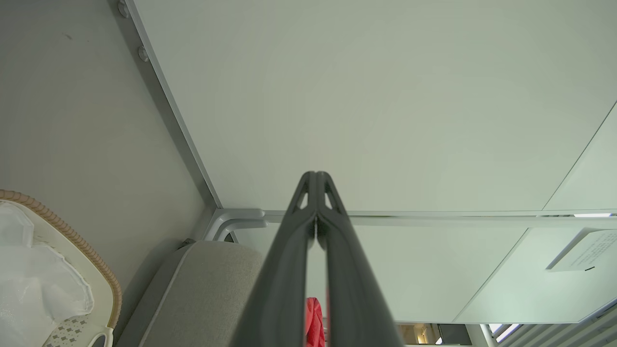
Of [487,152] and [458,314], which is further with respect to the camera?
[458,314]

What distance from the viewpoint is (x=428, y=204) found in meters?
0.803

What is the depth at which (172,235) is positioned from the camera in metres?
0.725

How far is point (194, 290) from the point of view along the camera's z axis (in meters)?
0.540

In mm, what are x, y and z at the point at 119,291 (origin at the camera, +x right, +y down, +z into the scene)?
(-316, 212, 374)

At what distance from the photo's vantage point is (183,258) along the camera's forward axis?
608 mm

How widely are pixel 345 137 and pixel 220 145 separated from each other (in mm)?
377

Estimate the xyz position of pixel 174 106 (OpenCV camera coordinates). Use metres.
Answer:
(-0.369, -0.162, 0.639)

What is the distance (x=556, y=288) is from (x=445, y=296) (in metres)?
0.516

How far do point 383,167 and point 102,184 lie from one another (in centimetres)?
71.9

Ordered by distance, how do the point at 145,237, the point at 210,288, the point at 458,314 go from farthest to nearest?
the point at 458,314
the point at 145,237
the point at 210,288

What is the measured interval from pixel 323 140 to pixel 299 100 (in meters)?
0.134

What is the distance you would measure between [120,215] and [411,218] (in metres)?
0.881

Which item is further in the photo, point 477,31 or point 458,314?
point 458,314

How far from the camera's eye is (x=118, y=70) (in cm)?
54.2

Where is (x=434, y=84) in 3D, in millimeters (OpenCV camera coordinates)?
(296, -191, 547)

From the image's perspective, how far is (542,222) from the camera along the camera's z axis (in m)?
0.778

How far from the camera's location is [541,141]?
61.0 centimetres

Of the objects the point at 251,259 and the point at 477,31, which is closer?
the point at 477,31

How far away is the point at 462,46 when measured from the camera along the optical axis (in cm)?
48.9

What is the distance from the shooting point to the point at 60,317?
1.142 ft

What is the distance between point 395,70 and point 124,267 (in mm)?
798

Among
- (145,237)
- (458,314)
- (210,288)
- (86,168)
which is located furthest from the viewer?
(458,314)
